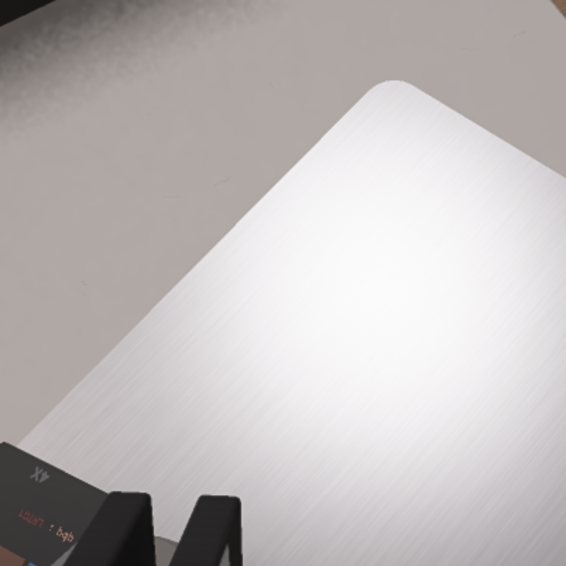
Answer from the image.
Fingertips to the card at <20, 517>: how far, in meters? about 0.274 meters
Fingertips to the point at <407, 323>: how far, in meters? about 0.251 meters
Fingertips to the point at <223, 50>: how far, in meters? about 0.389 meters
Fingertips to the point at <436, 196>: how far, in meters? about 0.294 meters
